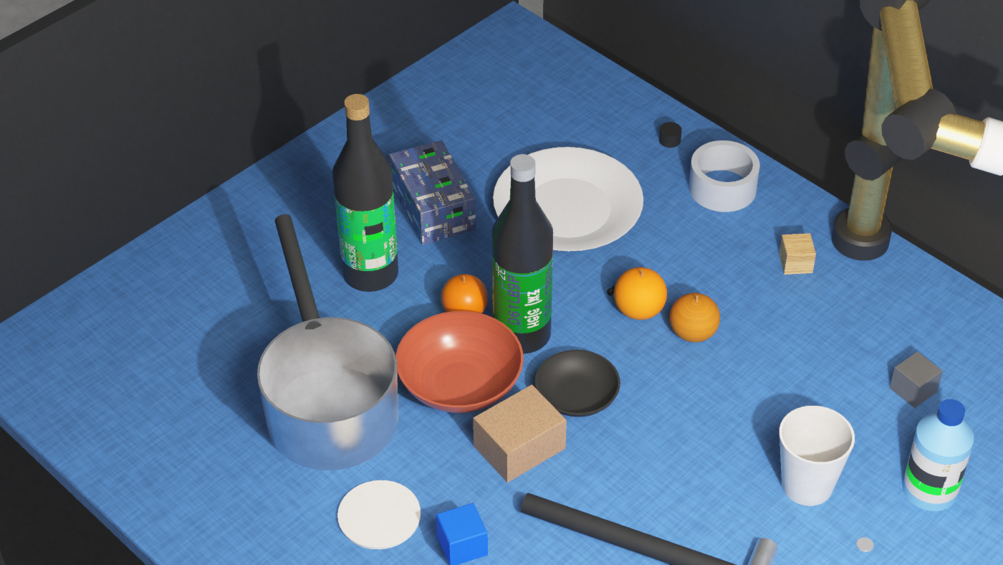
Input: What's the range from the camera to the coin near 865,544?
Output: approximately 214 cm
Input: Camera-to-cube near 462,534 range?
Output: approximately 210 cm
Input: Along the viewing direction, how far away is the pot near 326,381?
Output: approximately 232 cm
